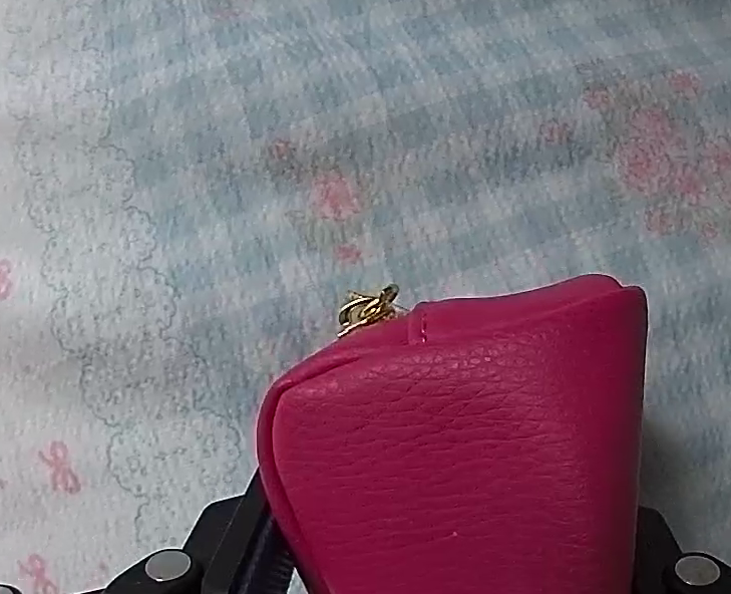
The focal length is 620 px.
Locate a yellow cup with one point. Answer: no yellow cup visible
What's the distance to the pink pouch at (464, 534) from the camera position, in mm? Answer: roughly 79 mm
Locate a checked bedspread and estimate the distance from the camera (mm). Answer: (534, 32), 166 mm
